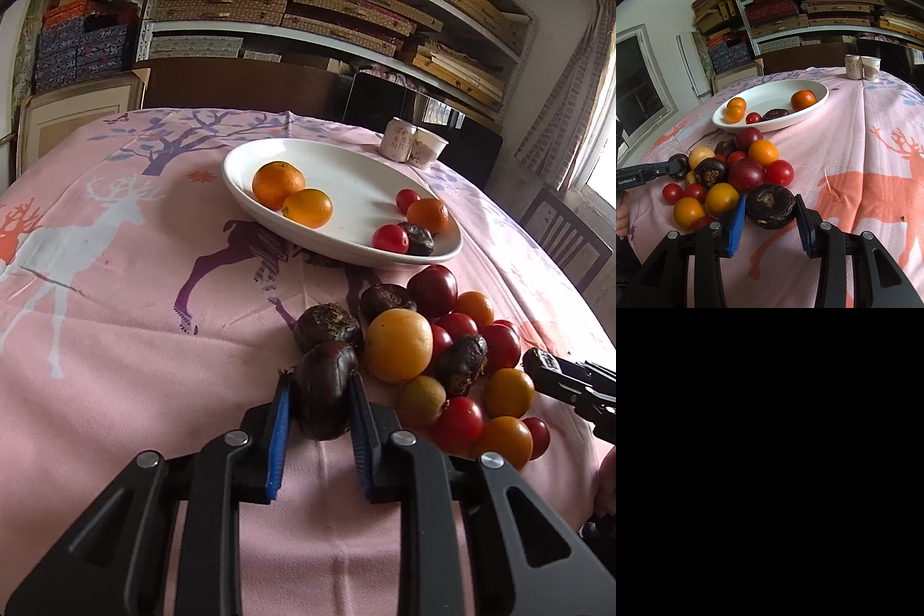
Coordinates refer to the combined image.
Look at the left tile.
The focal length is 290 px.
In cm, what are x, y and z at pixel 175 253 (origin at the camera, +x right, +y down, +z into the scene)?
(-9.8, -4.0, 19.7)

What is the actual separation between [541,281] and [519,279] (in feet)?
0.249

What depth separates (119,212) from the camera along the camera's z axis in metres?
0.213

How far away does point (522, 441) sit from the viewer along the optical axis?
4.42 inches

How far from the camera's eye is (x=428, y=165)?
0.539 metres

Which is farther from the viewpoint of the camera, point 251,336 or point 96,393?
point 251,336

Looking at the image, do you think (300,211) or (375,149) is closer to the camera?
(300,211)

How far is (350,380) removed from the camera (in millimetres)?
113

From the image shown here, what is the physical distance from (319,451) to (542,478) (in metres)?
0.156

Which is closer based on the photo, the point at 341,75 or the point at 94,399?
the point at 94,399

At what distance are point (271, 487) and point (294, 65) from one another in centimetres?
135.5

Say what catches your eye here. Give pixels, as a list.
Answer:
- water chestnut [323,395]
- white plate [246,189]

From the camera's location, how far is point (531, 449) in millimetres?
111

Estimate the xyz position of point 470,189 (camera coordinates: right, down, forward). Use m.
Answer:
(0.343, -0.253, 0.514)

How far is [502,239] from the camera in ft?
1.274

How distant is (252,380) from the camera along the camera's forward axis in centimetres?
14.7

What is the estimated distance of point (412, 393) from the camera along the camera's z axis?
5.44 inches

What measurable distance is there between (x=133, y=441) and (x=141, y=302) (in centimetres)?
8.9
